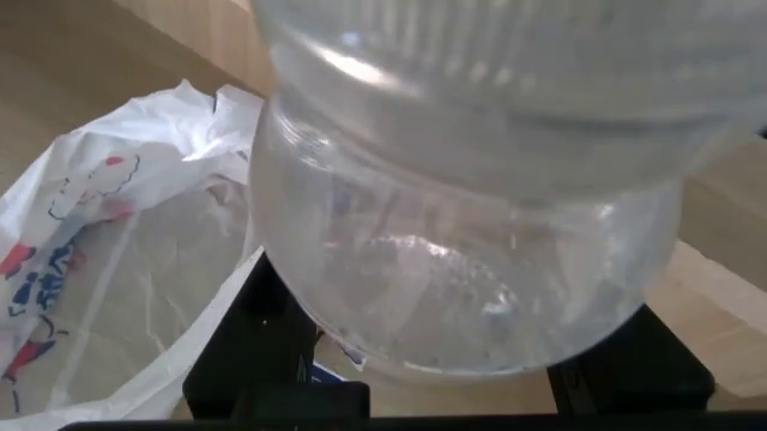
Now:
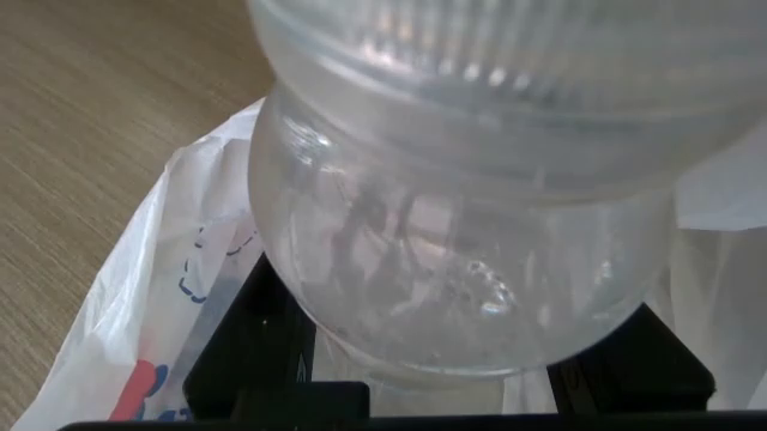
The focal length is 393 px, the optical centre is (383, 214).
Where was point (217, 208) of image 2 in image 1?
[80, 169]
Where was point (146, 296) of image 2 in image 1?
[34, 206]
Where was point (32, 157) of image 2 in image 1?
out of view
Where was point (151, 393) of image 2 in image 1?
[26, 259]
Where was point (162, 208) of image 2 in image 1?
[51, 165]
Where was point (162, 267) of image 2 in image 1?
[45, 194]
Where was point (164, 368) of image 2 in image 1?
[35, 248]
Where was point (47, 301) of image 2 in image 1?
out of view
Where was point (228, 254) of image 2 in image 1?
[81, 197]
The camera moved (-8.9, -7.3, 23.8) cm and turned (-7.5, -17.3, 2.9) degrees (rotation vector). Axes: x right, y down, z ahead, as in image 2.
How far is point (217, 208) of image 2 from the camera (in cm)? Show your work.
Same point in image 1: (80, 169)
Lens distortion: small
With the camera's turn undone = (80, 169) rotated by (7.5, 17.3, -2.9) degrees = (231, 138)
Disparity in y = 138 - 208 = -70 px
Pixels from centre = 138 - 214 = -76 px
Depth = (focal length * move down - pixels from centre * move ahead) / disparity = (393 * (-7.3) - (-76) * 23.8) / (-70) = (-2868.9 - (-1808.8)) / (-70) = -1060.1 / (-70) = 15.1 cm
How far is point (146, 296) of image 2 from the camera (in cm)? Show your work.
Same point in image 1: (34, 206)
Lens distortion: small
With the camera's turn undone = (34, 206) rotated by (7.5, 17.3, -2.9) degrees = (203, 172)
Disparity in y = 172 - 296 = -124 px
Pixels from centre = 172 - 214 = -42 px
Depth = (focal length * move down - pixels from centre * move ahead) / disparity = (393 * (-7.3) - (-42) * 23.8) / (-124) = (-2868.9 - (-999.6)) / (-124) = -1869.3 / (-124) = 15.1 cm
